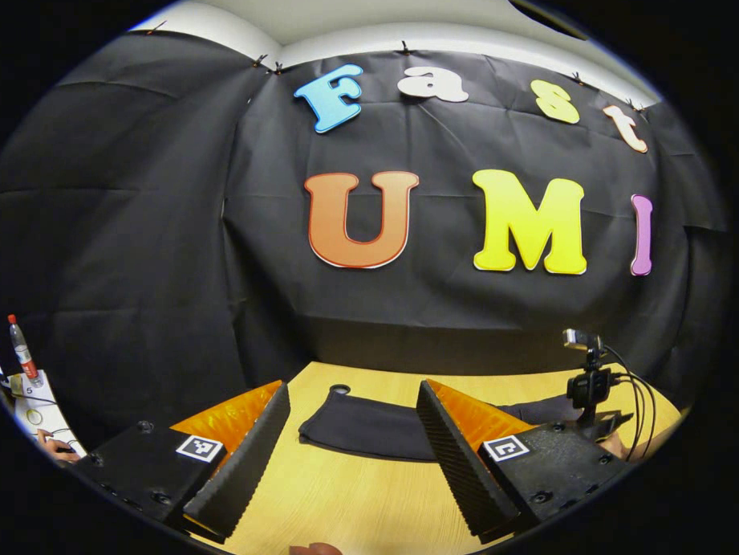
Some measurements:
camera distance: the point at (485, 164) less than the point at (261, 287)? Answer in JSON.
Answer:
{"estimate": true}
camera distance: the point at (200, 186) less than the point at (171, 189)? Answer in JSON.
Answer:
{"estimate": false}
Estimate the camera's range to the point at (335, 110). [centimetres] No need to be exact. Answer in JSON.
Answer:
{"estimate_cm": 58}
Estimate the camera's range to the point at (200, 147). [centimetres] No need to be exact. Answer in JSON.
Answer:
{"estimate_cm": 50}
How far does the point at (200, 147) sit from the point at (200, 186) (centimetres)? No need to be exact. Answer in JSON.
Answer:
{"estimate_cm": 14}
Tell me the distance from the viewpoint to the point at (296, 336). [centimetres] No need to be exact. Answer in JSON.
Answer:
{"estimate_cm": 65}
